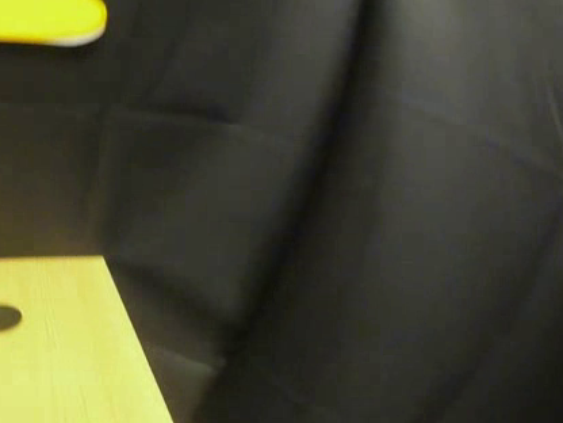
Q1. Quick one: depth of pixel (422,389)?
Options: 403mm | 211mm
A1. 403mm

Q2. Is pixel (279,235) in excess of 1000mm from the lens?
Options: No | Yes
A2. No

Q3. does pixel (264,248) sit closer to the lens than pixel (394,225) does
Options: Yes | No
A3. No

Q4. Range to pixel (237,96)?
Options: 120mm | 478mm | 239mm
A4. 478mm

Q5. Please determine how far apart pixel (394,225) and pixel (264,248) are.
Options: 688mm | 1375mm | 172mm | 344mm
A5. 172mm

